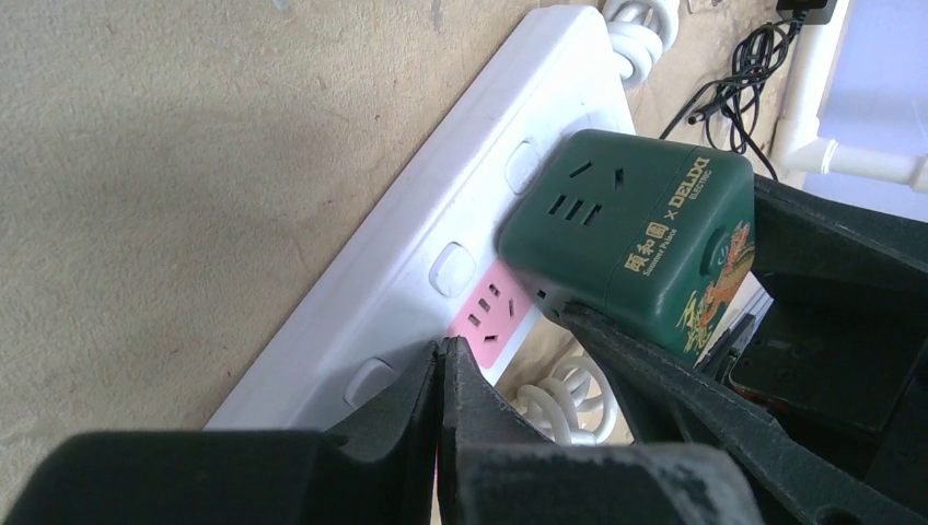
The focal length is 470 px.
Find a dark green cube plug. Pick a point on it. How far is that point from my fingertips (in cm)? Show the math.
Where the fingertips would meet: at (446, 343), depth ≈ 14.8 cm
Dark green cube plug: at (626, 237), depth ≈ 12.6 cm
Ahead = object depth - fingertip depth = 12.6 - 14.8 = -2.2 cm
Right of the fingertips ≈ 5.0 cm
Down from the fingertips ≈ -3.2 cm
Total distance = sqrt(ahead^2 + right^2 + down^2) = sqrt((-2.2)^2 + 5.0^2 + (-3.2)^2) = 6.3 cm
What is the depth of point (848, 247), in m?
0.14
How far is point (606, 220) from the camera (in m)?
0.13
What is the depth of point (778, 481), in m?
0.11
